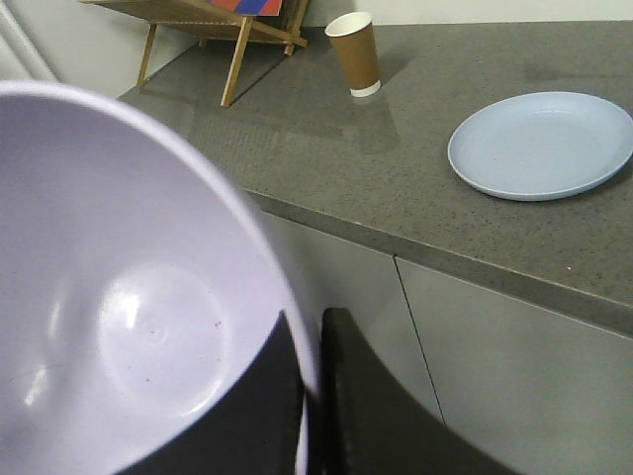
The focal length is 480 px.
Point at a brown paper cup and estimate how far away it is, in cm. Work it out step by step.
Location: (353, 54)
Edge pixels: (339, 62), (375, 47)
Apparent size = sqrt((375 - 339)^2 + (62 - 47)^2) = 39 px
Physical size: about 6.9 cm
Distance = focal length * physical size / apparent size = 480 * 6.9 / 39 = 84.9 cm
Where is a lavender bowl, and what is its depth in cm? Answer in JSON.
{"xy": [118, 296], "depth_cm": 16.2}
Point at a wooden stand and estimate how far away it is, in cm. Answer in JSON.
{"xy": [224, 26], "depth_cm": 111.7}
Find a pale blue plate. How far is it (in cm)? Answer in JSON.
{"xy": [541, 145], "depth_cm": 66.1}
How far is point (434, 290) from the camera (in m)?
0.680
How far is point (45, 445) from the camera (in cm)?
14.9
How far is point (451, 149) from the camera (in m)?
0.682
